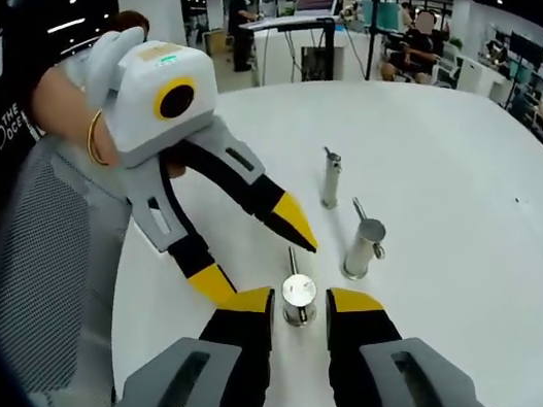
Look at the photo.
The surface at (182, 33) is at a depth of 298 cm.
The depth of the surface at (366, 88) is 45 cm.
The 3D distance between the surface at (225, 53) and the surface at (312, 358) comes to 510 cm.
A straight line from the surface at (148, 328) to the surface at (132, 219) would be 14 cm long.
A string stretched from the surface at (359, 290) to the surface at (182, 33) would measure 469 cm.
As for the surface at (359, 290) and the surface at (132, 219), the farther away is the surface at (132, 219).
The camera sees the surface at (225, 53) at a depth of 384 cm.
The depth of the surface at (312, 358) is 14 cm.
